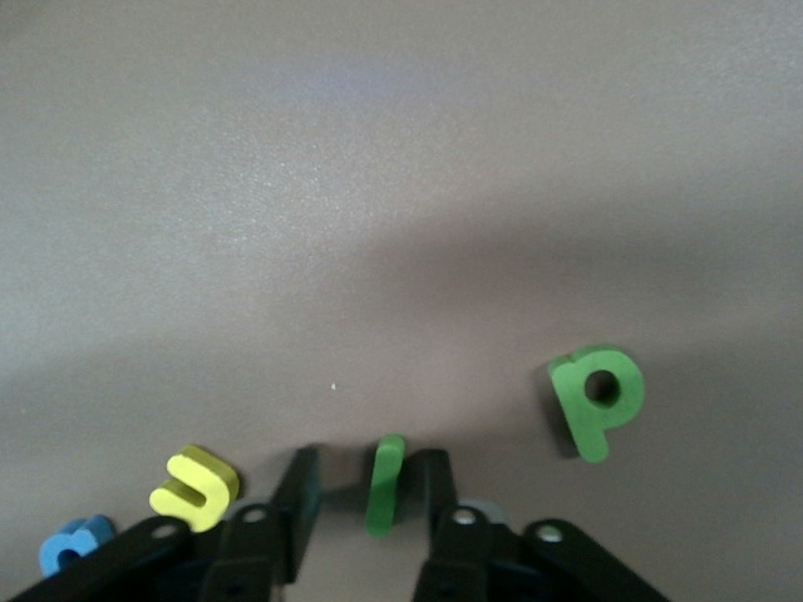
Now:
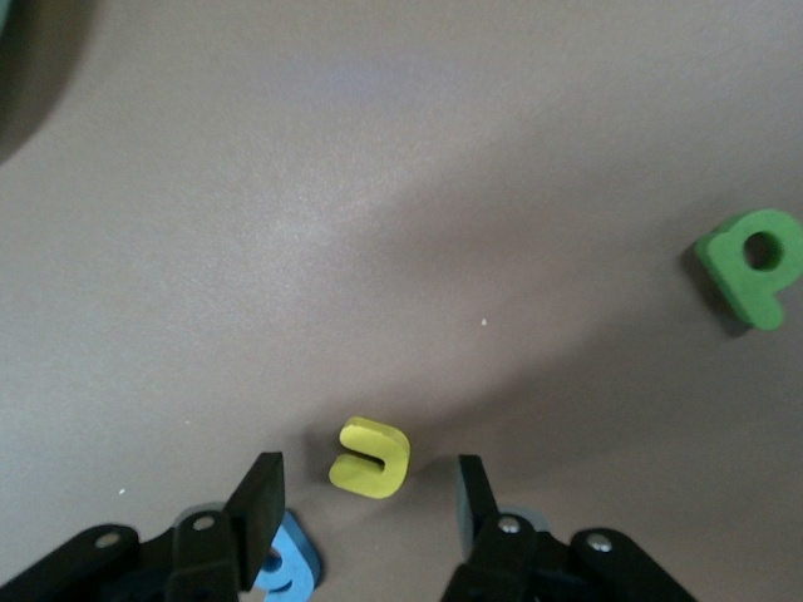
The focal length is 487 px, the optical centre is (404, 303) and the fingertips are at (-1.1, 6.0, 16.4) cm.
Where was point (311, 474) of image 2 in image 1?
[134, 491]
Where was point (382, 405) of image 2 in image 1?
[220, 441]
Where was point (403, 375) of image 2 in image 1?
[249, 418]
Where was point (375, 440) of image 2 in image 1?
[202, 475]
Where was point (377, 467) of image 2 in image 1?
[198, 501]
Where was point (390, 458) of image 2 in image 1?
[213, 495]
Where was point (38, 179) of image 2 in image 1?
out of view
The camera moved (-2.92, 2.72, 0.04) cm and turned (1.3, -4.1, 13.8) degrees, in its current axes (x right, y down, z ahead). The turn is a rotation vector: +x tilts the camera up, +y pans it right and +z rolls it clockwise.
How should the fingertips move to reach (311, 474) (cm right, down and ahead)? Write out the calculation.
In image 1: (134, 491)
Lens distortion: small
With the camera's turn undone = (134, 491) rotated by (-1.3, 4.1, -13.8) degrees = (227, 551)
Parallax in x = 227 − 311 = -84 px
Pixels from centre = 227 − 404 = -177 px
Depth = (focal length × move right − pixels from centre × move ahead) ÷ parallax = (487 × (-2.92) − (-177) × 0.04) ÷ (-84) = (-1422.04 − (-7.08)) ÷ (-84) = -1414.96 ÷ (-84) = 16.8 cm
Right of the camera = (x − centre x) × depth ÷ focal length = (311 − 404) × 16.8 ÷ 487 = -3.2 cm
Down from the camera = (y − centre y) × depth ÷ focal length = (474 − 303) × 16.8 ÷ 487 = 5.9 cm
Offset = (right, down, depth) − fingertips = (-3.2, 5.9, 16.8) − (-1.1, 6.0, 16.4) = (-2.1, -0.1, 0.4) cm
If I closed now, would that point be between the fingertips? maybe
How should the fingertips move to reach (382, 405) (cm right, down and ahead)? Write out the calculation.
In image 1: (220, 441)
Lens distortion: small
With the camera's turn undone = (220, 441) rotated by (-1.3, 4.1, -13.8) degrees = (296, 485)
Parallax in x = 296 − 382 = -86 px
Pixels from centre = 296 − 404 = -108 px
Depth = (focal length × move right − pixels from centre × move ahead) ÷ parallax = (487 × (-2.92) − (-108) × 0.04) ÷ (-86) = (-1422.04 − (-4.32)) ÷ (-86) = -1417.72 ÷ (-86) = 16.5 cm
Right of the camera = (x − centre x) × depth ÷ focal length = (382 − 404) × 16.5 ÷ 487 = -0.7 cm
Down from the camera = (y − centre y) × depth ÷ focal length = (405 − 303) × 16.5 ÷ 487 = 3.5 cm
Offset = (right, down, depth) − fingertips = (-0.7, 3.5, 16.5) − (-1.1, 6.0, 16.4) = (0.4, -2.5, 0.1) cm
If I closed now, would that point be between the fingertips? no
